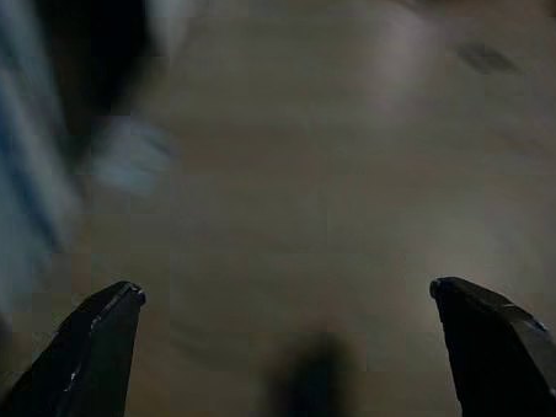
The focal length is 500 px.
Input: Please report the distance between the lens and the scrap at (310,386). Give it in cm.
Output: The depth is 14.4 cm.
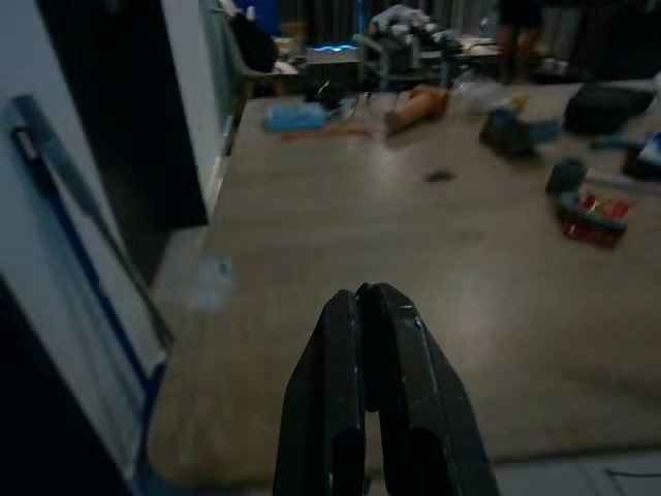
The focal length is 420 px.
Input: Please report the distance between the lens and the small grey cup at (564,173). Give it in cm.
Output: The depth is 39.7 cm.
